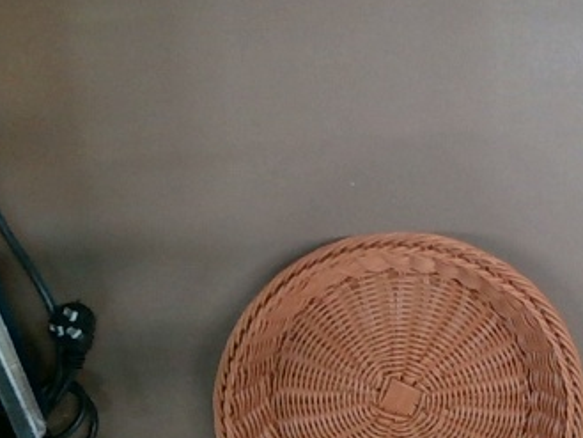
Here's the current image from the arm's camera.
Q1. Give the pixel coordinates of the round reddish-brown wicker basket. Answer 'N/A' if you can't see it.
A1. x=397, y=403

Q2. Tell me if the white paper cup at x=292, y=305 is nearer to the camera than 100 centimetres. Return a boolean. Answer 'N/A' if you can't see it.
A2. N/A

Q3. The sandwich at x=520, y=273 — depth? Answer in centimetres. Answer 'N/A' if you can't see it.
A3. N/A

